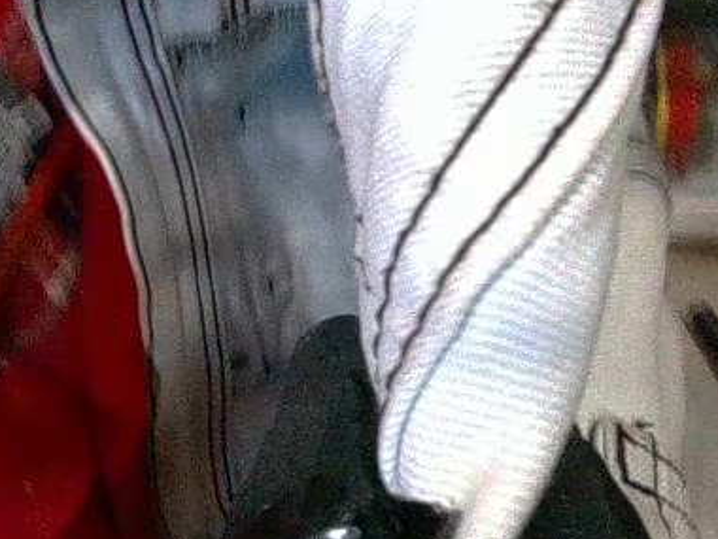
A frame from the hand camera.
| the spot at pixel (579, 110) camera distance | 5.8 cm |
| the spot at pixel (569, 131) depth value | 5.8 cm |
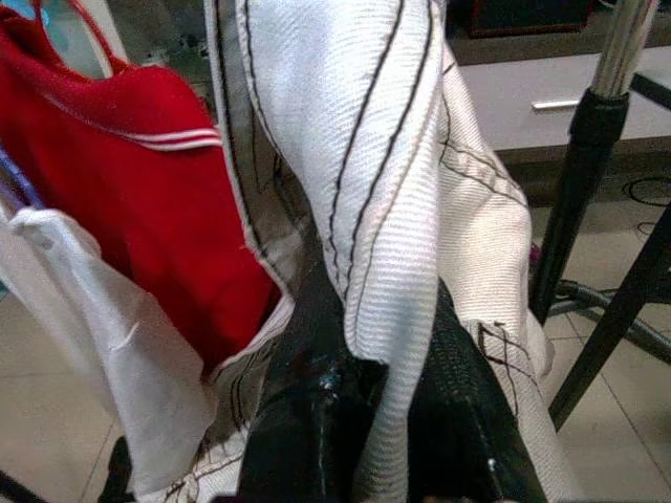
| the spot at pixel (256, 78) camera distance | 7.3 cm |
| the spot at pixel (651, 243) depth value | 43.0 cm |
